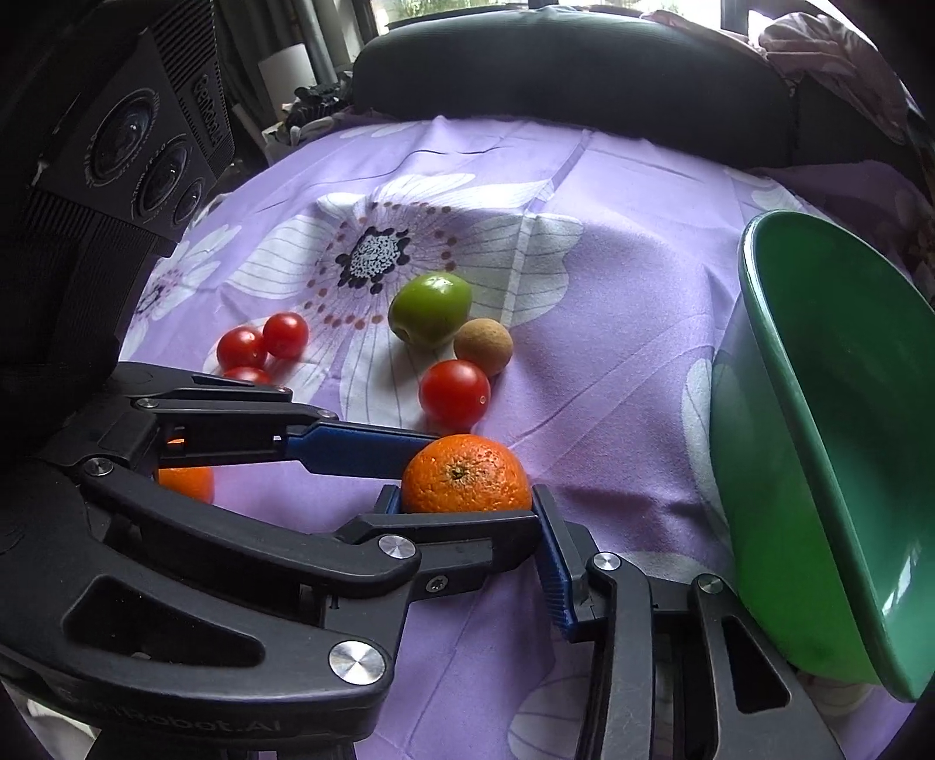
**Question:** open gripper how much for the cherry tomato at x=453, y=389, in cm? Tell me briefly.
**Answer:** The cherry tomato at x=453, y=389 is approximately 2.7 cm in width.

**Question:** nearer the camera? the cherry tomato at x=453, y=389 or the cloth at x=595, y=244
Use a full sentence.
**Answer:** Checking the cherry tomato at x=453, y=389 against the cloth at x=595, y=244, the one with less depth is the cherry tomato.

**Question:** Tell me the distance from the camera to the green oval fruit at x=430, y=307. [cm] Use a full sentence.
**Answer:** From the viewpoint of this photo, the green oval fruit at x=430, y=307 is 15.4 cm away.

